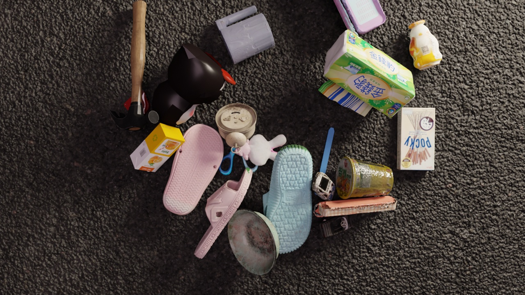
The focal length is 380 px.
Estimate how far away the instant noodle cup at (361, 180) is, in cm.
87.6
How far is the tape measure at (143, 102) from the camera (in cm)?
89.8
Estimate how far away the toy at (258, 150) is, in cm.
89.3
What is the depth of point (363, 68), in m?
0.792
